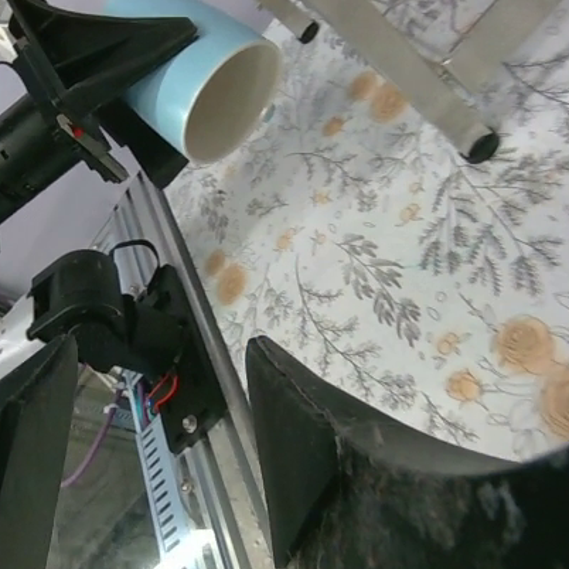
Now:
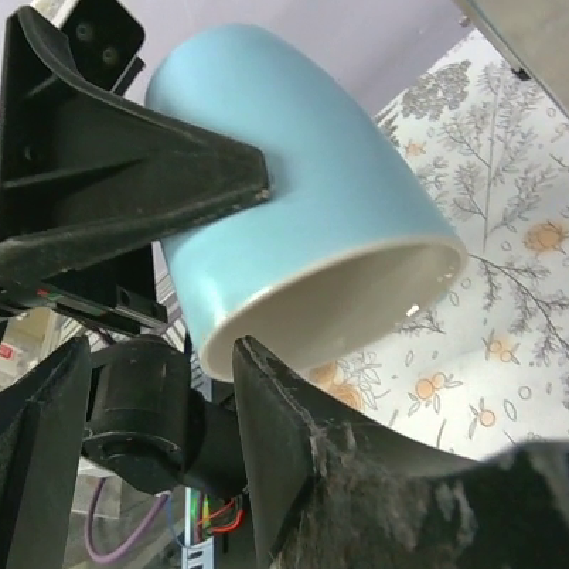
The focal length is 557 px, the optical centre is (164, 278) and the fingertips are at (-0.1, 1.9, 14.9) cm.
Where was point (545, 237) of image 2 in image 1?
[332, 126]
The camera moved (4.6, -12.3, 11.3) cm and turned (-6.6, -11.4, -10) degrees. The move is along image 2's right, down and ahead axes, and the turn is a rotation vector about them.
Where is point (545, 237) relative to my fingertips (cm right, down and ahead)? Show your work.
In image 1: (332, 126)
Lens distortion: small
Without the rotation = (332, 126) rotated by (6.6, 11.4, 10) degrees = (506, 83)
Shift in y = 83 - 237 = -154 px
Pixels from centre = 83 - 278 = -195 px
Depth = (focal length * move down - pixels from centre * move ahead) / shift = (557 * (-12.3) - (-195) * 11.3) / (-154) = (-6851.1 - (-2203.5)) / (-154) = -4647.6 / (-154) = 30.2 cm
Right of the camera ~ 21.0 cm
Down from the camera ~ -2.3 cm
From the fingertips = (right, down, depth) - fingertips = (21.0, -2.3, 30.2) - (-0.1, 1.9, 14.9) = (21.1, -4.2, 15.3) cm
Would the fingertips close on that exact spot? no
